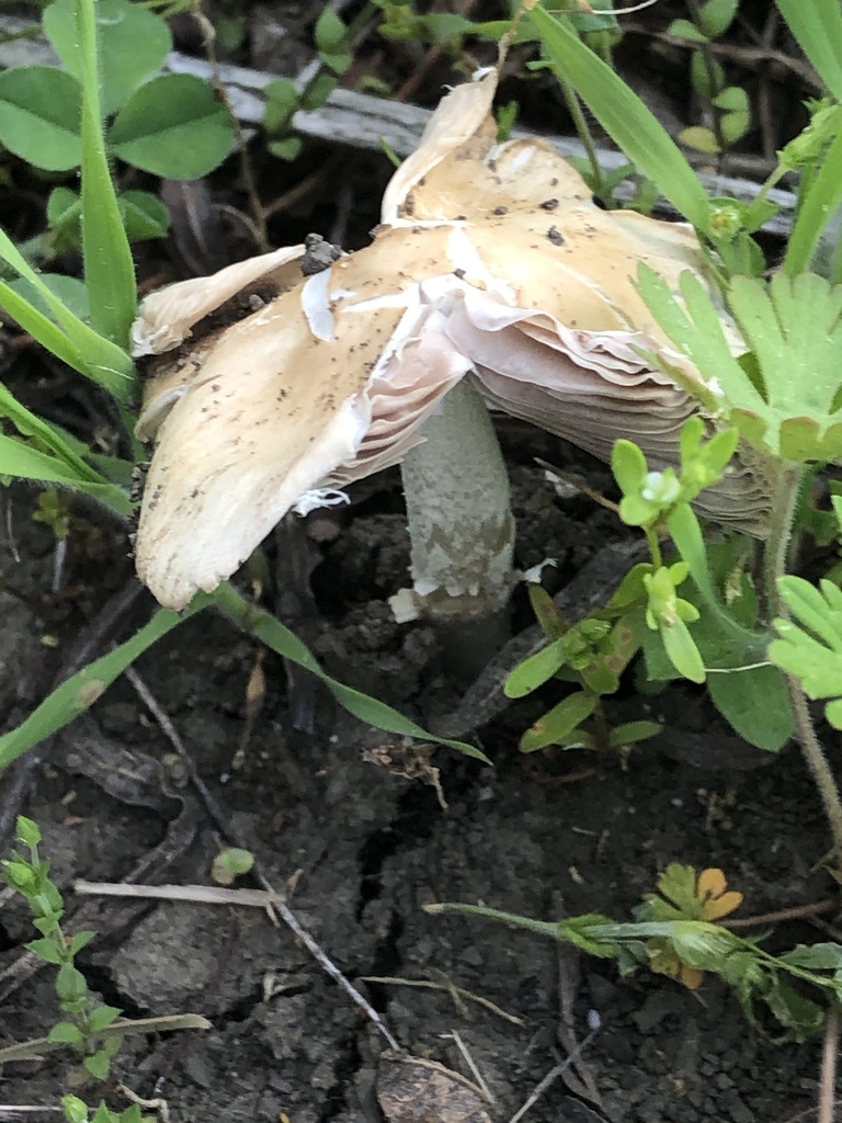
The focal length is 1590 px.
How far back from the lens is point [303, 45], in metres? 0.287 m.
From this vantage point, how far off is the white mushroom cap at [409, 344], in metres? 0.172 m.
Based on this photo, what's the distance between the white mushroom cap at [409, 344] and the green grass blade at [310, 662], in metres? 0.062 m.
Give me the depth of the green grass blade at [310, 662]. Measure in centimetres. 21.9 cm.
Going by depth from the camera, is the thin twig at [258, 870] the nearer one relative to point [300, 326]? No.
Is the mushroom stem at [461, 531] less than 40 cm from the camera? Yes.
